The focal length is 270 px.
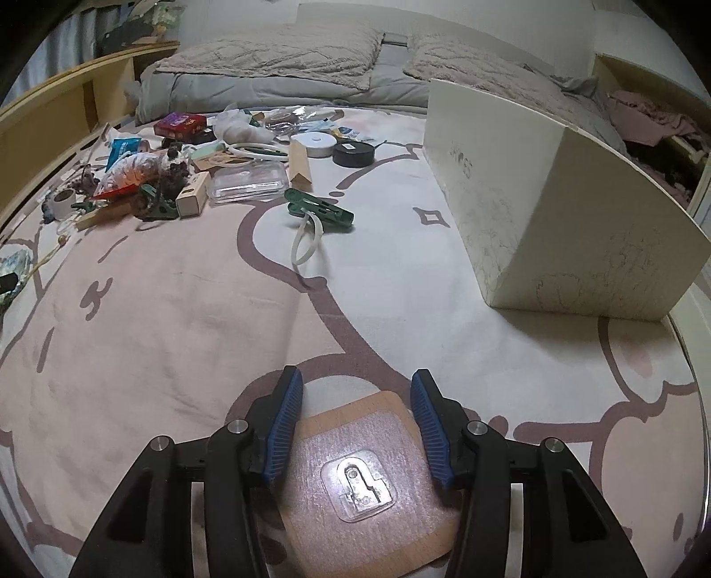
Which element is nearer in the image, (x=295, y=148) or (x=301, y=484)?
(x=301, y=484)

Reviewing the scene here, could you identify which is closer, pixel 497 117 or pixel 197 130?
pixel 497 117

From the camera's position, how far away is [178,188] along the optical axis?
6.93 inches

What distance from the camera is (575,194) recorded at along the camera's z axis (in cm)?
8.8

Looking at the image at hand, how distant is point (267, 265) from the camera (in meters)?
0.152

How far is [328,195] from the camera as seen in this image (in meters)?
0.214

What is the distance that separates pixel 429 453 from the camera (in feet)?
0.262

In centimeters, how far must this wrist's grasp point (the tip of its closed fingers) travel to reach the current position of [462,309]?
6.9

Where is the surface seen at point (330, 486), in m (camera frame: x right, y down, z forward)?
(-0.009, 0.063, 0.080)

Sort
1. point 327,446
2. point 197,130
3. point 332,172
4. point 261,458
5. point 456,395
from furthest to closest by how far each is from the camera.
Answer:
1. point 197,130
2. point 332,172
3. point 456,395
4. point 327,446
5. point 261,458

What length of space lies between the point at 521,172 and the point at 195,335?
17.8 cm

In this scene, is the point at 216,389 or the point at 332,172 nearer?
the point at 216,389

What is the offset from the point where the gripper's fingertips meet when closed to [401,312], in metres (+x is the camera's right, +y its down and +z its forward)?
(0.021, -0.033, 0.010)

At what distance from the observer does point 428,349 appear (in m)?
0.126

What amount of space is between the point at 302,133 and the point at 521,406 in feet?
1.140

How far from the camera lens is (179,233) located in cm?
16.5

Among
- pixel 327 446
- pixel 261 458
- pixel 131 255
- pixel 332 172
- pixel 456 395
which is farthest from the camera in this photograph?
pixel 332 172

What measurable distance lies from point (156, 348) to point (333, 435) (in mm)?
94

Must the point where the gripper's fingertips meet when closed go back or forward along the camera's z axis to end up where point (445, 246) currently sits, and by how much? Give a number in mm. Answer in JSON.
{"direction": "forward", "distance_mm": 53}

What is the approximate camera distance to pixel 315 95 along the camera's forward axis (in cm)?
54.5

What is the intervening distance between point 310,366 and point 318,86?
0.721 metres

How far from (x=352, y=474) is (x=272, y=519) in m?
0.034

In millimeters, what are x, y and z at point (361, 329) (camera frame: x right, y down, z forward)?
(2, 12, 130)

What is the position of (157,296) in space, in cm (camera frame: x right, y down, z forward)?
(-11.4, -0.5, 12.7)

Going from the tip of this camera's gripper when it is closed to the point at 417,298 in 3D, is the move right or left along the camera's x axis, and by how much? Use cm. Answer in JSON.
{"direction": "right", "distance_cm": 3.2}

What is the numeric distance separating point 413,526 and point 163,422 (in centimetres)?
10.5

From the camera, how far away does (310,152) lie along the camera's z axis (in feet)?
0.893
